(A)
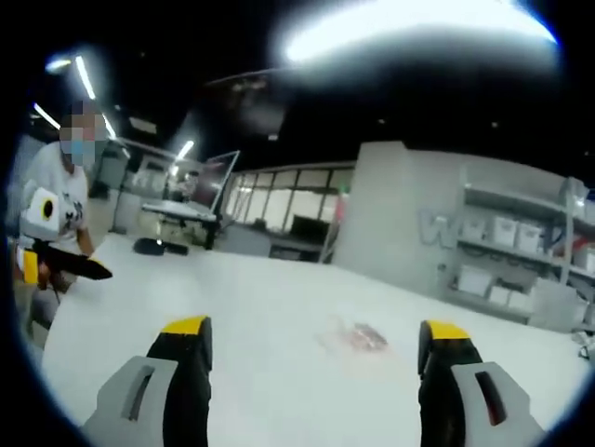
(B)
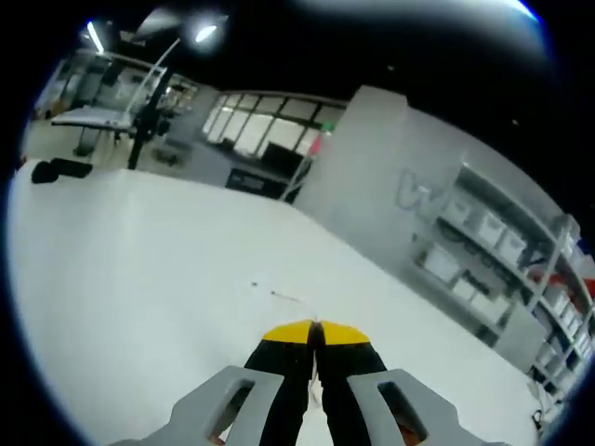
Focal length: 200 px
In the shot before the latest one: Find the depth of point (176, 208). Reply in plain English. I'd estimate 55.9 cm.
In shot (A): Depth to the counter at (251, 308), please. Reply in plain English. Somewhere near 35.0 cm.
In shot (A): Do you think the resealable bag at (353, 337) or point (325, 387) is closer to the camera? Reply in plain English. Point (325, 387), it seems.
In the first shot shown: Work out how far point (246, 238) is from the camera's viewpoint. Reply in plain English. Point (246, 238) sits about 248.0 cm away.
